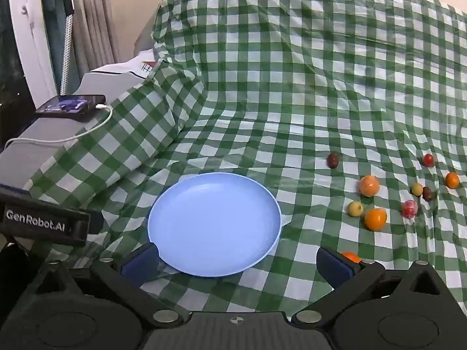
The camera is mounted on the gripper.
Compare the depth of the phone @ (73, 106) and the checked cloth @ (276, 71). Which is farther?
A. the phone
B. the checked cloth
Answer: B.
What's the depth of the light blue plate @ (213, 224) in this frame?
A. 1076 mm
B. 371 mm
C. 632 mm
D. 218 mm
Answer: B.
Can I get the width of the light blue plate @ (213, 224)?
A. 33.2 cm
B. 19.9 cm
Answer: B.
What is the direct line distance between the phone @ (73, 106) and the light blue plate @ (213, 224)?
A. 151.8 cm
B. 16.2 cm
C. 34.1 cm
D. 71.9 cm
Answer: C.
